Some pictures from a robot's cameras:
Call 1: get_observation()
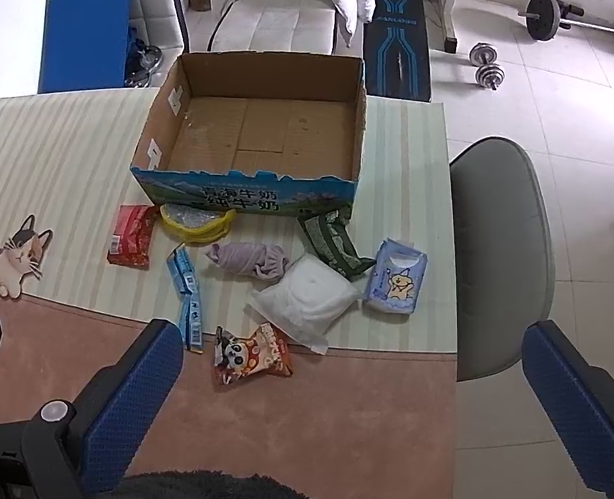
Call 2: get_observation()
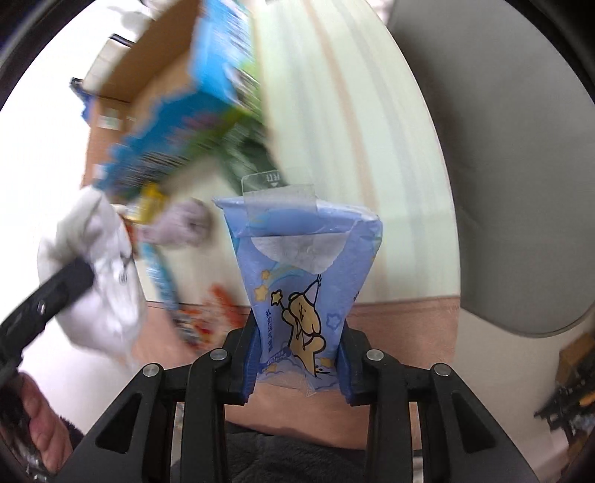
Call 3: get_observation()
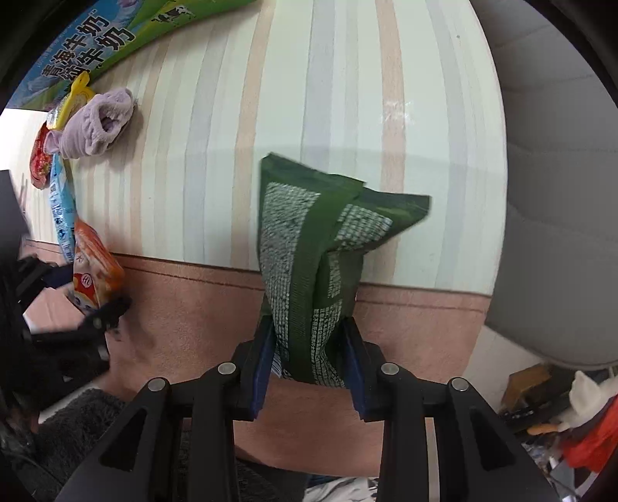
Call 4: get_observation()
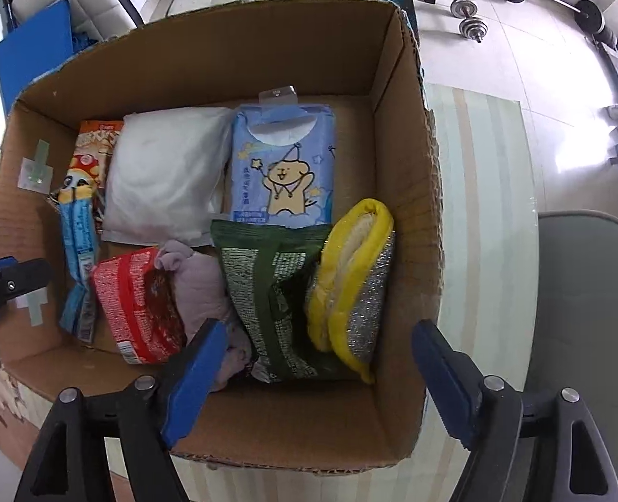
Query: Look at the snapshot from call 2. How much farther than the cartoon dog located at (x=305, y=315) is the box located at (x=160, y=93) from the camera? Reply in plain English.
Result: Looks like 18.0 cm.
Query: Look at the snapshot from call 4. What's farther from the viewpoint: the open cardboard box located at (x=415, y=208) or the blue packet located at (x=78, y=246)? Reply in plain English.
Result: That would be the blue packet.
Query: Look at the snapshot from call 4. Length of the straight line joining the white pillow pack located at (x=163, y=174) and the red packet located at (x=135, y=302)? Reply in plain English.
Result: They're about 9.2 cm apart.
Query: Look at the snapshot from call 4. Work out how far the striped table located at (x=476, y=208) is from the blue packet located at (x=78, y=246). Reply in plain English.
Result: About 34.0 cm apart.
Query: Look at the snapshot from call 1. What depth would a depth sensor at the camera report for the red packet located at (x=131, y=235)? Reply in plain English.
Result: The camera is 58.9 cm from the red packet located at (x=131, y=235).
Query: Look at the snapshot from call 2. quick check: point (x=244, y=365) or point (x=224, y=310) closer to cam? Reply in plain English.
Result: It looks like point (x=244, y=365) is nearer.
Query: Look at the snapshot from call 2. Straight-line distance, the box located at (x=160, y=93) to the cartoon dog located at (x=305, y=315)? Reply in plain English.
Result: I get 42.5 cm.
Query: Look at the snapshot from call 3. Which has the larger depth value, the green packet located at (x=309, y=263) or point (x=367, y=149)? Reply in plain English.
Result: It would be point (x=367, y=149).
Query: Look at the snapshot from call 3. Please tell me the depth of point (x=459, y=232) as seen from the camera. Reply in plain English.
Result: I'd say 12.3 cm.
